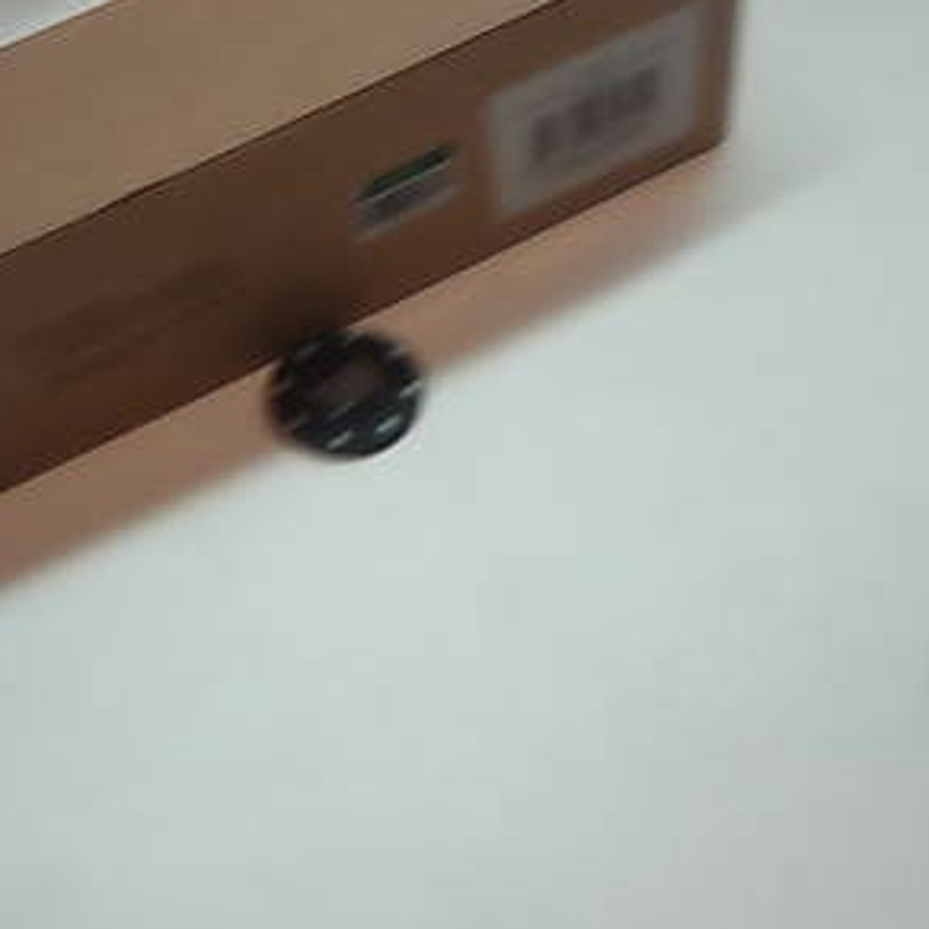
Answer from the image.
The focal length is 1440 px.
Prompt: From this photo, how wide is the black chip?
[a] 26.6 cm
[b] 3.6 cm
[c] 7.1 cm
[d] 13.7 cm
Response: b

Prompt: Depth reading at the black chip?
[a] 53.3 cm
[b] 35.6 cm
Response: b

